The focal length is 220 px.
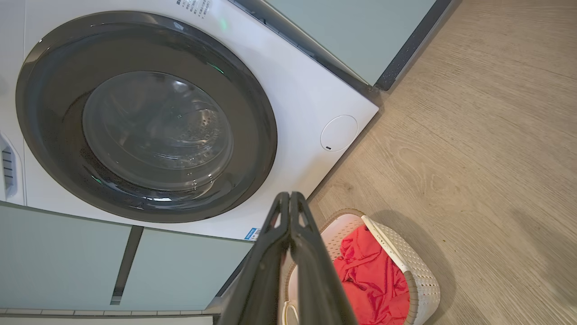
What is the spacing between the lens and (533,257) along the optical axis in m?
0.309

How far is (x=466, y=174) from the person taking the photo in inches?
16.51

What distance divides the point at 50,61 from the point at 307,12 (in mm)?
458

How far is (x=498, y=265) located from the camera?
34.0cm

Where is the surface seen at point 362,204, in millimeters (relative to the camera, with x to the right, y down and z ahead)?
(200, 117, 594)

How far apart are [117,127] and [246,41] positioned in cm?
32.9

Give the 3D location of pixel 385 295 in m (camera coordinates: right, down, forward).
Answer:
(0.185, 0.253, 0.411)

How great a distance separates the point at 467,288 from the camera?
364mm

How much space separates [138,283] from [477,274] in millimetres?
993

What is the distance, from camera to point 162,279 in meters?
0.808

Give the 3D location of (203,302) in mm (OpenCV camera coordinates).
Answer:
(-381, 648, 1001)

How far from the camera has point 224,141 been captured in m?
0.544

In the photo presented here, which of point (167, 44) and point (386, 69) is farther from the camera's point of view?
point (386, 69)

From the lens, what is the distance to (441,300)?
0.387 meters

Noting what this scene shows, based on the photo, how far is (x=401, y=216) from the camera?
0.499 metres

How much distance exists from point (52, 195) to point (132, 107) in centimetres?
30.4

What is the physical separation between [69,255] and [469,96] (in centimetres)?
111.5

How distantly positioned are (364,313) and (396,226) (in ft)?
0.633

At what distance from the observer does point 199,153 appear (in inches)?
21.98

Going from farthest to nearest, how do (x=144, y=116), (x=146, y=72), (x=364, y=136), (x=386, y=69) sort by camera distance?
(x=364, y=136)
(x=386, y=69)
(x=144, y=116)
(x=146, y=72)

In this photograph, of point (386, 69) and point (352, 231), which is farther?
point (386, 69)

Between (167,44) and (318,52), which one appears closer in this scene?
(167,44)

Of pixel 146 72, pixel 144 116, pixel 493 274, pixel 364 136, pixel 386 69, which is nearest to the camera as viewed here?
pixel 493 274
